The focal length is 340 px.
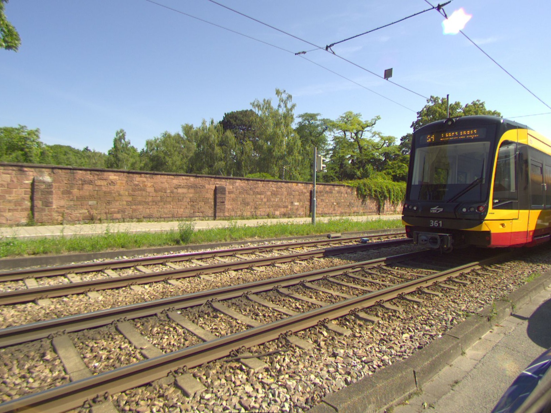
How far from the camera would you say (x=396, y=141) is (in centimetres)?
870

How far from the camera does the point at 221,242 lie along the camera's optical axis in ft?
31.6

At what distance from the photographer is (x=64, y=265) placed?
620 cm

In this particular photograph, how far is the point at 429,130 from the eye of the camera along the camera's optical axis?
326 inches

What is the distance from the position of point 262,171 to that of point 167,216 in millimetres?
27558

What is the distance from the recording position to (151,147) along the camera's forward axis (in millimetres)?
66563

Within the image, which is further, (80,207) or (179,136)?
(179,136)

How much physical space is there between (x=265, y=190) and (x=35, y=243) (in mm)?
12533

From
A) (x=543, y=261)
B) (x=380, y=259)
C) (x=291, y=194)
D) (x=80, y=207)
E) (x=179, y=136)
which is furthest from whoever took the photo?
(x=179, y=136)

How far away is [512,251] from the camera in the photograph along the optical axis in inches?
387

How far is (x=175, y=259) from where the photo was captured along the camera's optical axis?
7746mm

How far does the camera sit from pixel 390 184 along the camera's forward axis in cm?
854

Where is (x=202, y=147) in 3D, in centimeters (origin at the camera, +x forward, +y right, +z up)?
(5061, -1098, 853)

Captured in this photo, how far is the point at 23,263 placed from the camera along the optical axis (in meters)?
6.44

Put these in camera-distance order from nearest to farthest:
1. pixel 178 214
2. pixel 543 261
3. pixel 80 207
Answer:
pixel 543 261 < pixel 80 207 < pixel 178 214

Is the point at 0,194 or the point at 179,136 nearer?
the point at 0,194

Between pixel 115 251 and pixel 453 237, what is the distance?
7.76 m

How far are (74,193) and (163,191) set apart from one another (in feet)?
11.3

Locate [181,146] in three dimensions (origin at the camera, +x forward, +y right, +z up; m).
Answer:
(65.79, -18.40, 11.23)

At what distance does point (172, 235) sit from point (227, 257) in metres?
1.94

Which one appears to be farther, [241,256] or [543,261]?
[543,261]

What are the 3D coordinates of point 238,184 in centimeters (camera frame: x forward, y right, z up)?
(1724, -190, 106)

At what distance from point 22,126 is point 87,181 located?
2452 inches
